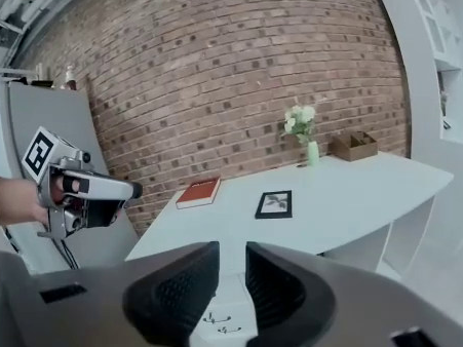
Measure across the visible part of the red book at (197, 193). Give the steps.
Physical size ≈ 19.3 cm
Endpoints: (178, 198), (217, 189)
Apparent size = √((217 − 178)² + (198 − 189)²) = 40 px
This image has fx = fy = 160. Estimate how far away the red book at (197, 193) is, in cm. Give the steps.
Distance = focal length × physical size ÷ apparent size = 160 × 19.3 ÷ 40 = 77.2 cm
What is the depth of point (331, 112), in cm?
79.9
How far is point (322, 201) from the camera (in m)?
0.46
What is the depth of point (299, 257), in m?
0.08
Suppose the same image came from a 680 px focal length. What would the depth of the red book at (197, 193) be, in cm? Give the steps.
Distance = focal length × physical size ÷ apparent size = 680 × 19.3 ÷ 40 = 328.1 cm
